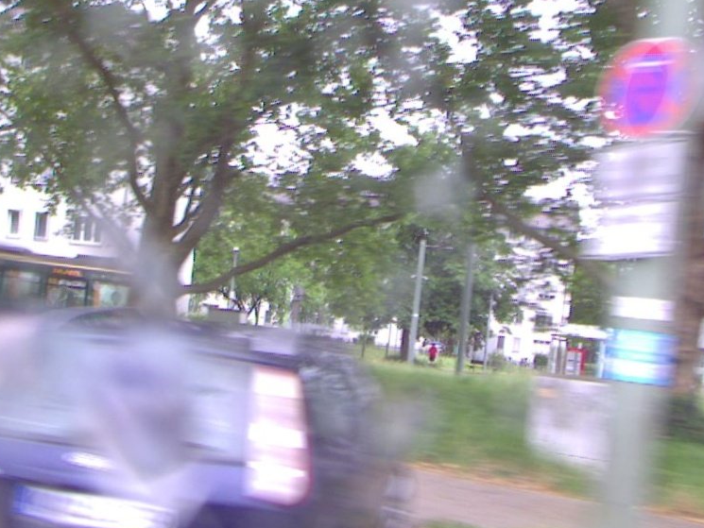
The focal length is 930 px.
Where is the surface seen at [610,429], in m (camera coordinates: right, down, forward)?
(2.74, 1.68, 9.75)

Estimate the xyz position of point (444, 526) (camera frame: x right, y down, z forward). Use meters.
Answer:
(0.72, 1.95, 7.05)

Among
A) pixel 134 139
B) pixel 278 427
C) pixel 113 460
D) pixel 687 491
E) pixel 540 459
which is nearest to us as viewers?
pixel 113 460

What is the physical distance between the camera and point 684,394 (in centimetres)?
1245

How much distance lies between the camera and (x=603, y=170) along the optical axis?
19.5ft

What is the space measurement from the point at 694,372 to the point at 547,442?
3.47m

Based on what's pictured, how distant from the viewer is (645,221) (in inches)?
220

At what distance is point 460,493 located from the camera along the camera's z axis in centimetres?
891

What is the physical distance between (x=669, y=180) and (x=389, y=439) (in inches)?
86.3

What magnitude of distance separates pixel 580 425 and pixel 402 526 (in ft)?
12.7

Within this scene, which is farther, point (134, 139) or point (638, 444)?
point (134, 139)

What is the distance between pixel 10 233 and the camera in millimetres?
48145

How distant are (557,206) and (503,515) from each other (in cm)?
1379

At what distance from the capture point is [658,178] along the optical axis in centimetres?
558

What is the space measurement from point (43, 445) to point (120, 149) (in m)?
13.8

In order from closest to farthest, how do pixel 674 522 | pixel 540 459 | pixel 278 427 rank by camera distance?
pixel 278 427 → pixel 674 522 → pixel 540 459

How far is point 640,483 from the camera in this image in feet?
18.3

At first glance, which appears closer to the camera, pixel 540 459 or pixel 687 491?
pixel 687 491

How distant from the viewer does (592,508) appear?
8706 millimetres

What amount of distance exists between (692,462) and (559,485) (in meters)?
1.82

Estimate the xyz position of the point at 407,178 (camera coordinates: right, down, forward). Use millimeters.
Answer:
(1278, -1840, 21819)

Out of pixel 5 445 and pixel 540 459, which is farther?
pixel 540 459

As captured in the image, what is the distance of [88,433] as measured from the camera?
3.48 m
